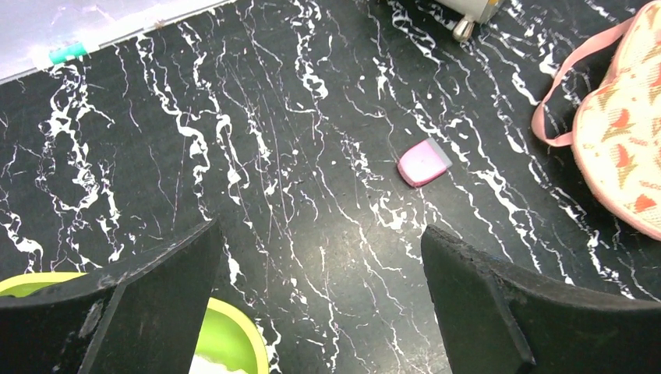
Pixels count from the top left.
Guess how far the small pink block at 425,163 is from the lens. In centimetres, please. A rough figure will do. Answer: 39 cm
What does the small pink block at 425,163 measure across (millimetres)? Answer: 55 mm
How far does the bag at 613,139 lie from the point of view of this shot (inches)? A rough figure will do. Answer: 14 in
